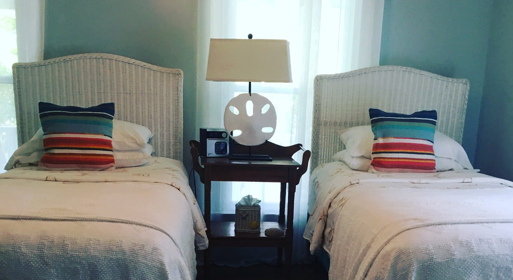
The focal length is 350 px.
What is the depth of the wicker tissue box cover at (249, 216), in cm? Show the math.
Edges: (247, 205), (247, 232)
Actual span ≈ 15.2 cm
Span in pixels = 232 - 205 = 27 px
Distance from the camera = focal length · actual span / span in pixels = 350 · 15.2 / 27 = 197.0 cm
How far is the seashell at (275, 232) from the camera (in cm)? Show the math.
Edges: (264, 232), (284, 232)
Actual span ≈ 11.1 cm
Span in pixels = 284 - 264 = 20 px
Distance from the camera = focal length · actual span / span in pixels = 350 · 11.1 / 20 = 194.2 cm
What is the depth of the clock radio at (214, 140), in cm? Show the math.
Edges: (199, 142), (229, 142)
Actual span ≈ 16.7 cm
Span in pixels = 229 - 199 = 30 px
Distance from the camera = focal length · actual span / span in pixels = 350 · 16.7 / 30 = 194.8 cm
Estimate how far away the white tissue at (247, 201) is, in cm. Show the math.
Edges: (238, 201), (261, 201)
Actual span ≈ 13.1 cm
Span in pixels = 261 - 238 = 23 px
Distance from the camera = focal length · actual span / span in pixels = 350 · 13.1 / 23 = 199.3 cm
